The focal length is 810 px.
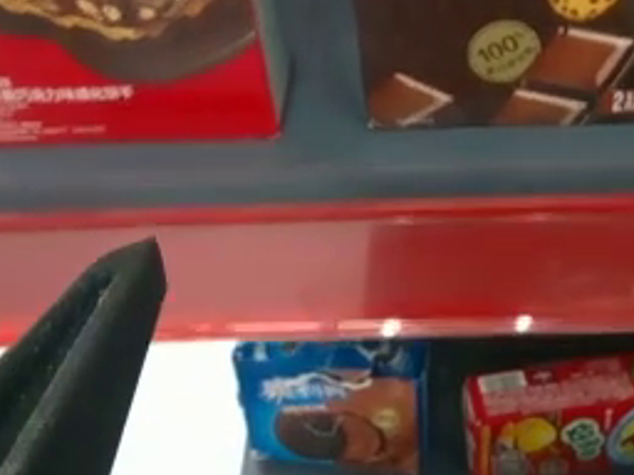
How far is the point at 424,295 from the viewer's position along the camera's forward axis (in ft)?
0.779

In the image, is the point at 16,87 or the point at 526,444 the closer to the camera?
the point at 16,87

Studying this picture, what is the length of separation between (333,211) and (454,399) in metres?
0.398

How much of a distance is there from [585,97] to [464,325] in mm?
75

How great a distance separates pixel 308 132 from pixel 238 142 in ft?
0.068

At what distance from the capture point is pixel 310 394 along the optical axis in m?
0.570

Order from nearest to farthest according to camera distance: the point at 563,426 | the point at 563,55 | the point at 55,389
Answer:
the point at 55,389, the point at 563,55, the point at 563,426

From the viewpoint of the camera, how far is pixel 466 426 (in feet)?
1.816

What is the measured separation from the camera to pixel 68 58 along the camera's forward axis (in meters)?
0.235

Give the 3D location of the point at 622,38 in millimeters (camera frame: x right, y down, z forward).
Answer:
(84, -54, 218)

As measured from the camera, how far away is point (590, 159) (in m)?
0.228

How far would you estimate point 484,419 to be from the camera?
53.0 centimetres

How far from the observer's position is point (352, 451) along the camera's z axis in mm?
584

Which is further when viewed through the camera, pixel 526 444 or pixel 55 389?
pixel 526 444

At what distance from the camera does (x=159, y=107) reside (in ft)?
0.797

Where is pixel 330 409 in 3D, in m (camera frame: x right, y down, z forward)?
(0.011, 0.123, 0.572)

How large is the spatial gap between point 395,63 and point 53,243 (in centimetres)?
11.2

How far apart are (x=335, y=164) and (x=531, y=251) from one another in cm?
6.2

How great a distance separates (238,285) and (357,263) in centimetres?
3.6

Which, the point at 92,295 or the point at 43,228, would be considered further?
the point at 43,228

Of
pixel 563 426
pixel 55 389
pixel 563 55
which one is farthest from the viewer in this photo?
pixel 563 426

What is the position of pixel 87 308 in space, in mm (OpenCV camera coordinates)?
(-31, 10, 115)

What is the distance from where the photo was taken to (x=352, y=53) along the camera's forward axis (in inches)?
10.80
